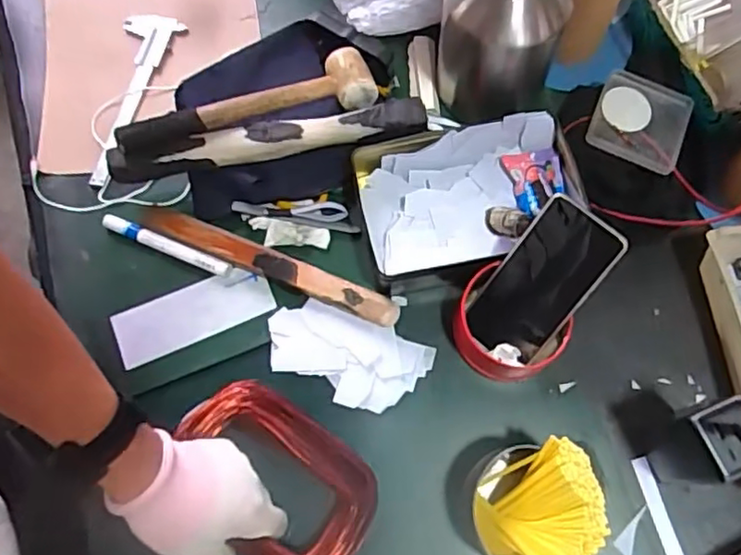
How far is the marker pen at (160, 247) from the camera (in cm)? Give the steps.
Edge pixels: (102, 219), (231, 273)
Real size parallel to the image plane ≈ 14.2 cm
Size in the image = √((231 − 102)² + (273 − 219)²) = 140 px
Focal length ≈ 620 px
Distance = focal length × real size / size in the image = 620 × 14.2 / 140 = 62.9 cm
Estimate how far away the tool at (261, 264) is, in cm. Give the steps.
Edge pixels: (145, 212), (399, 317)
Real size parallel to the image plane ≈ 27.2 cm
Size in the image = √((399 − 145)² + (317 − 212)²) = 275 px
Distance = focal length × real size / size in the image = 620 × 27.2 / 275 = 61.3 cm
